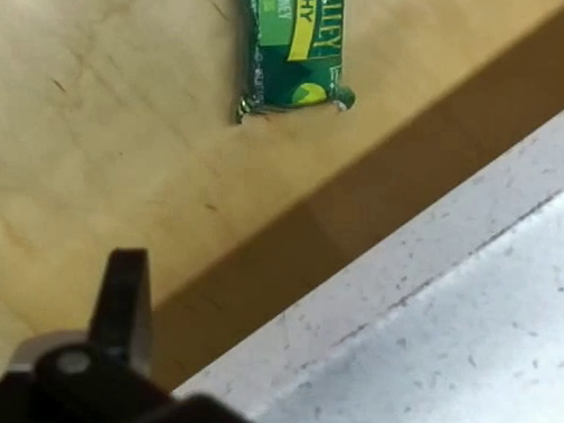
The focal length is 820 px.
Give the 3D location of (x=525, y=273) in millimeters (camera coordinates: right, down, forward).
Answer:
(67, 17, 233)

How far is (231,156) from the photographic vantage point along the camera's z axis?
0.367 m

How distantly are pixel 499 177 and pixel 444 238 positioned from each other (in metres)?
0.027

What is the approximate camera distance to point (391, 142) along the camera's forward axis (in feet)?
1.239

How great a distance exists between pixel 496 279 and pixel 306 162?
156 mm

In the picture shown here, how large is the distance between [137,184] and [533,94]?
184mm

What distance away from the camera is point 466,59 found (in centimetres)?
36.9

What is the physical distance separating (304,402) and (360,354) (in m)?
0.021

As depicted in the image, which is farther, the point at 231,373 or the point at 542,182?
the point at 231,373

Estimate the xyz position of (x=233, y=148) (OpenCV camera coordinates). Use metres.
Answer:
(-0.022, -0.029, 0.366)

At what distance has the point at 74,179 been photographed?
358mm

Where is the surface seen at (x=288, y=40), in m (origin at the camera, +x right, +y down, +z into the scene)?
(0.002, -0.068, 0.325)

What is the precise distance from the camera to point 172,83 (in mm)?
350

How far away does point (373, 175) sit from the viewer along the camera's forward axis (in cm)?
38.2

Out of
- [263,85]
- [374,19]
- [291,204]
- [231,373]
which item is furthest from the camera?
[291,204]

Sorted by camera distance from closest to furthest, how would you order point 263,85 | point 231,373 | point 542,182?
point 542,182
point 231,373
point 263,85

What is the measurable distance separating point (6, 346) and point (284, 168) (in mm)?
146

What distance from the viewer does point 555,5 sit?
36.7 centimetres

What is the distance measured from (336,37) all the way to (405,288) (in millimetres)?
131

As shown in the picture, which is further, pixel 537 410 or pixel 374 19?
pixel 374 19

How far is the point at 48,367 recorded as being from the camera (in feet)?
0.362

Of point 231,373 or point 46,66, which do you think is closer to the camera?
point 231,373

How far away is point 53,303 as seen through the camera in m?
0.379
